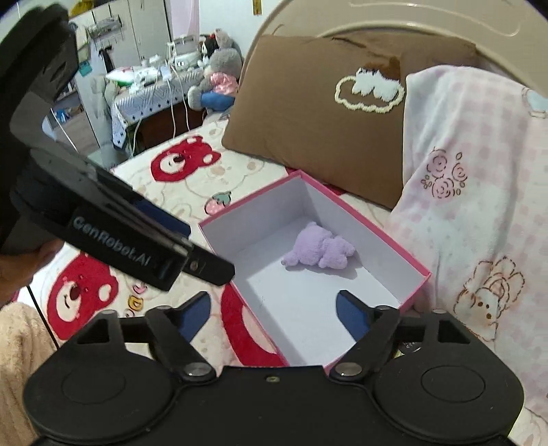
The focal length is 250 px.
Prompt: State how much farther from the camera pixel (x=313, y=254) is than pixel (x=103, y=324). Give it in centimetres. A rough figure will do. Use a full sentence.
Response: Pixel (x=313, y=254) is farther from the camera than pixel (x=103, y=324) by 29 cm.

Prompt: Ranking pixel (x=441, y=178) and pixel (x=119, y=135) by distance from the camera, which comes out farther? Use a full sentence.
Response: Of the pair pixel (x=441, y=178) and pixel (x=119, y=135), the one farther out is pixel (x=119, y=135).

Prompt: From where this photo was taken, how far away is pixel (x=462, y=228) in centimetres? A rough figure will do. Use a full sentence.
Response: In this image, the depth of pixel (x=462, y=228) is roughly 24 cm.

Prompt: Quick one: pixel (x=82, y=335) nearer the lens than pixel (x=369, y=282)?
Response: yes

